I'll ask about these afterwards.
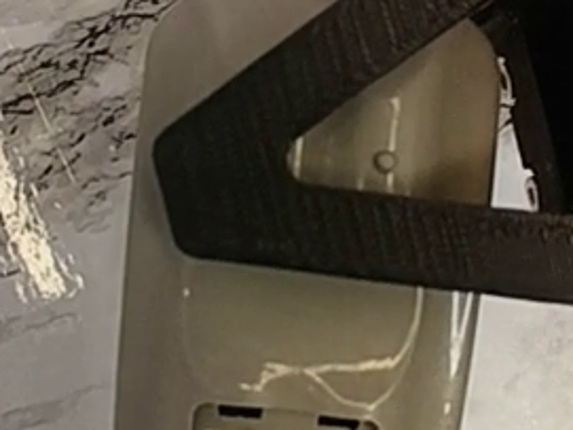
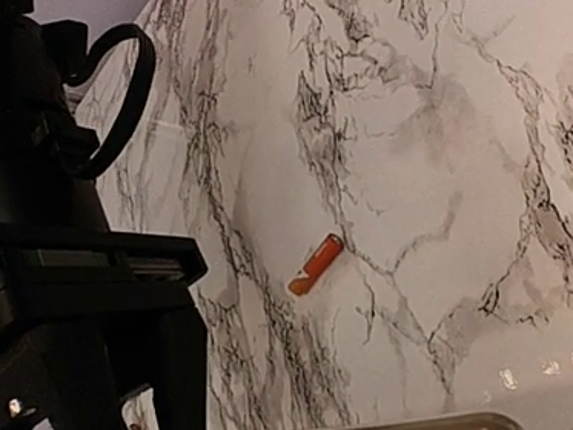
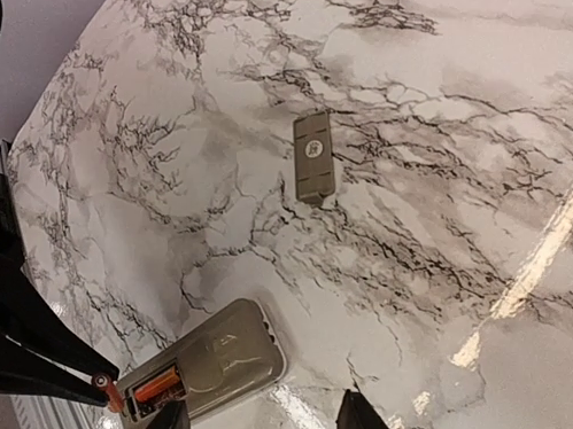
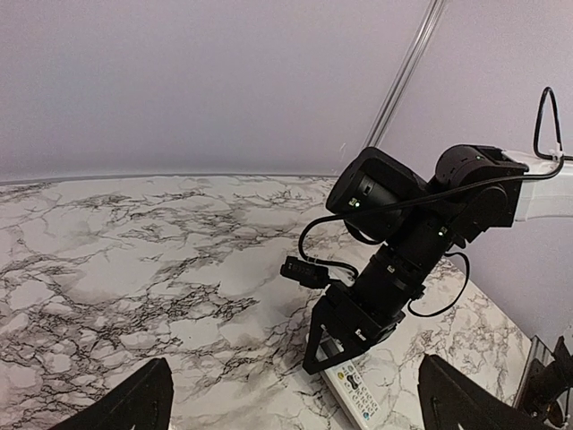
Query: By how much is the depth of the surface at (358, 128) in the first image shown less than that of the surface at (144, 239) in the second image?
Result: 7.6 cm.
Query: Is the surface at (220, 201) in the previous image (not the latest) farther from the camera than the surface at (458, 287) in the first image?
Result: Yes.
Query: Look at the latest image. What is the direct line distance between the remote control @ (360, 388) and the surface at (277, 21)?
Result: Approx. 62.8 cm.
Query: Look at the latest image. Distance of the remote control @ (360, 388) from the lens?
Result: Approx. 29.6 cm.
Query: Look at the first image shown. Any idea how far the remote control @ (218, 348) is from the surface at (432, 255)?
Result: Approx. 2.9 cm.
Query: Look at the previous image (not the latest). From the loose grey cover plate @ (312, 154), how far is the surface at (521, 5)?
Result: Approx. 16.3 cm.
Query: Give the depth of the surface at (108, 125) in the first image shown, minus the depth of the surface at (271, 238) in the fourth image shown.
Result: -34.6 cm.
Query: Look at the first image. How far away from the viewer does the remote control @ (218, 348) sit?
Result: Approx. 8.8 cm.
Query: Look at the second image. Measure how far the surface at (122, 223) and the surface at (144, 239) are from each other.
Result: Approx. 40.4 cm.
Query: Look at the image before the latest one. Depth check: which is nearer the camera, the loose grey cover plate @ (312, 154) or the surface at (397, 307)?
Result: The surface at (397, 307).
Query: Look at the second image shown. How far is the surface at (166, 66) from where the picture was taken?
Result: Approx. 52.1 cm.
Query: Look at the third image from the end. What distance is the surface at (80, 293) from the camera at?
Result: Approx. 12.3 cm.
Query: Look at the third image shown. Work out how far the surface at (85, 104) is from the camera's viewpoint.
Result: Approx. 43.0 cm.
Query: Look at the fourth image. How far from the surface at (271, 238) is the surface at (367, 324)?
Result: Approx. 29.5 cm.
